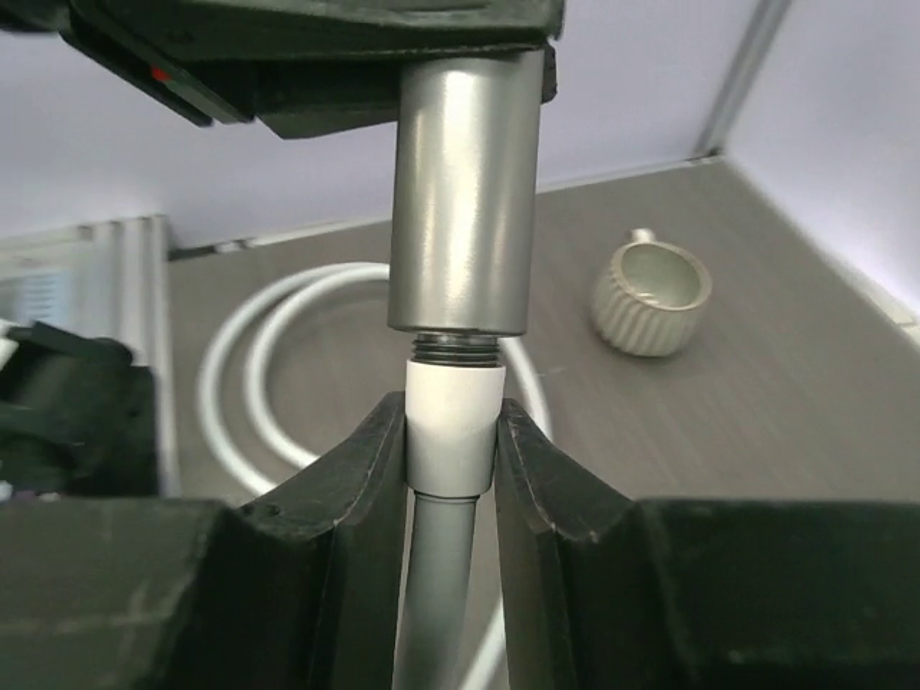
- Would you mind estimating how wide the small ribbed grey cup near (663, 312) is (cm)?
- 9.1 cm
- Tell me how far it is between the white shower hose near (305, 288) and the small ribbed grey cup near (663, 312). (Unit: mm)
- 325 mm
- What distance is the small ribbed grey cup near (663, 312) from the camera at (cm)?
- Roughly 47.0 cm.
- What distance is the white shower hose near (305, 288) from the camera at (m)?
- It's about 0.535 m away.
